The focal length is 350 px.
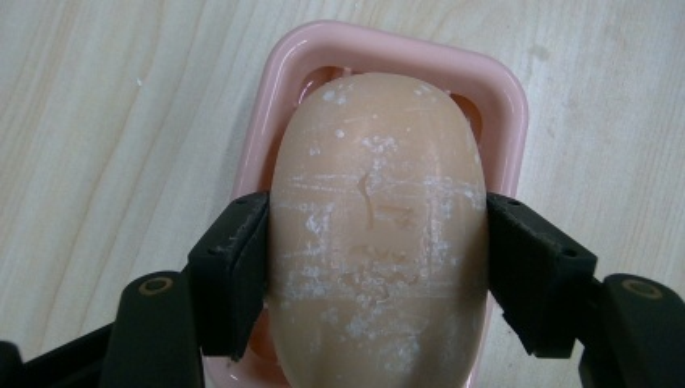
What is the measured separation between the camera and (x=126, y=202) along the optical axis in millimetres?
140

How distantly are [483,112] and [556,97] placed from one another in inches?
2.00

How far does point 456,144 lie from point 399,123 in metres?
0.015

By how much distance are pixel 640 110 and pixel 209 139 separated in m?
0.176

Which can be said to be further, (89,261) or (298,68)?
(89,261)

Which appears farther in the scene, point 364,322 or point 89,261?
point 89,261

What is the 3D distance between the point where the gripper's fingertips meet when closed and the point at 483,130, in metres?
0.047

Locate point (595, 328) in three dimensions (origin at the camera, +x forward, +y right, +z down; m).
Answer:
(0.065, 0.048, 0.025)

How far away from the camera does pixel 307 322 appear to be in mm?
74

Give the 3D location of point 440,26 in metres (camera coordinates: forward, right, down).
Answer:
(0.144, 0.040, -0.069)

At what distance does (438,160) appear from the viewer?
0.257 feet

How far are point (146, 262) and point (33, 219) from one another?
4.9 cm

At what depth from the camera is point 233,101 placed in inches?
5.57

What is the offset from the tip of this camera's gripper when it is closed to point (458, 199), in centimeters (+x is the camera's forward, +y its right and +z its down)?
(-3.5, 1.6, -0.6)

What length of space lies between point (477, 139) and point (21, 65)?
181mm

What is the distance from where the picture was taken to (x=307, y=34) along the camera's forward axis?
111 mm

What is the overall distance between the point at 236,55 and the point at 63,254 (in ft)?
0.346

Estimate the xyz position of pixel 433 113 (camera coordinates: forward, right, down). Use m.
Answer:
(0.083, 0.021, -0.019)

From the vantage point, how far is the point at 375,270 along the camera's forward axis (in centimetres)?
7.3

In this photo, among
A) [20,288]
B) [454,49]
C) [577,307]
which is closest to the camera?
[577,307]

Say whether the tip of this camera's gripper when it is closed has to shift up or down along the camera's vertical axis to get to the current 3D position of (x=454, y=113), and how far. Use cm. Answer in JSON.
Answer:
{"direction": "up", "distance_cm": 2.7}

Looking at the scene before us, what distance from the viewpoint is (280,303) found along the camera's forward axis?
0.079 metres

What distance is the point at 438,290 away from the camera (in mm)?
74

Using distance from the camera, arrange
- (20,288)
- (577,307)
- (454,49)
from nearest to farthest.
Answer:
(577,307), (454,49), (20,288)

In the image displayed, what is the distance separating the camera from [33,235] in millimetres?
139

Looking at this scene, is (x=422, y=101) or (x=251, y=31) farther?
(x=251, y=31)

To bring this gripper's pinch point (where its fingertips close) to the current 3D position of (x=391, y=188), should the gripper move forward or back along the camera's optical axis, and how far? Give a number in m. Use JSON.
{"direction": "back", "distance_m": 0.038}
